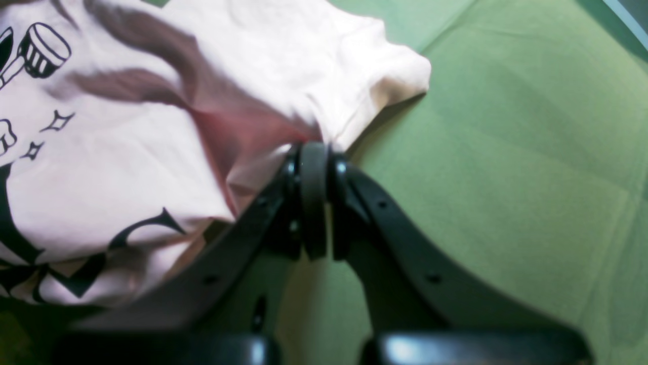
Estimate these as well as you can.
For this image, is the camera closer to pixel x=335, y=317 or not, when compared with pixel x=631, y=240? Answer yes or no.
yes
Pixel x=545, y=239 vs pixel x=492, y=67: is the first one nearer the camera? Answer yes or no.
yes
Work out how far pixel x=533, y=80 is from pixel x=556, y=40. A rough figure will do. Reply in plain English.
The vector from pixel x=533, y=80 to pixel x=556, y=40 has a length of 8 cm.
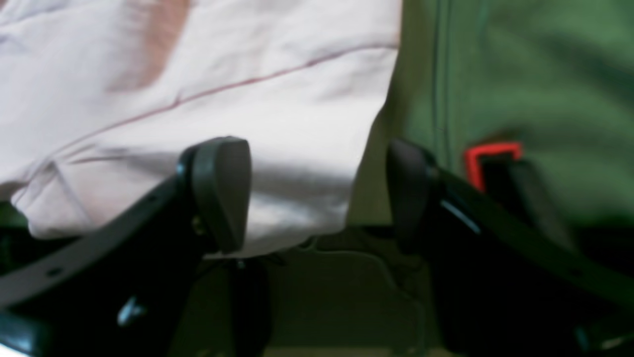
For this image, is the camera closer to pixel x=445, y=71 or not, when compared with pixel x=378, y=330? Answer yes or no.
yes
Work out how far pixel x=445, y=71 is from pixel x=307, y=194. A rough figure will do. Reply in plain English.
The vector from pixel x=445, y=71 to pixel x=307, y=194 has a length of 11 cm.
